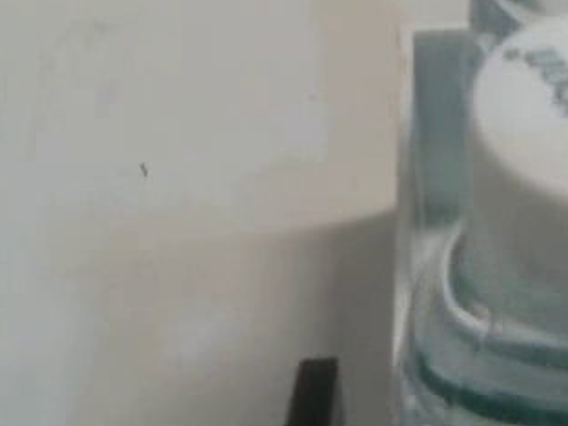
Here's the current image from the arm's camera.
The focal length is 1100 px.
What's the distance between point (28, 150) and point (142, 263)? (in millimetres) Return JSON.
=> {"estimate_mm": 74}
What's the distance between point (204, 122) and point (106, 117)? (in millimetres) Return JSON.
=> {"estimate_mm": 38}
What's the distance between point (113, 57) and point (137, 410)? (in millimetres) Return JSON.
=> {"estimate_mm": 162}
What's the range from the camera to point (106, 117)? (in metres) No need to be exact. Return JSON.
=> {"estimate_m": 0.42}
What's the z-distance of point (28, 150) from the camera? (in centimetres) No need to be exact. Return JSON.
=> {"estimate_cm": 41}
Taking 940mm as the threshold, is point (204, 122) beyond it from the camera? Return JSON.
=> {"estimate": false}
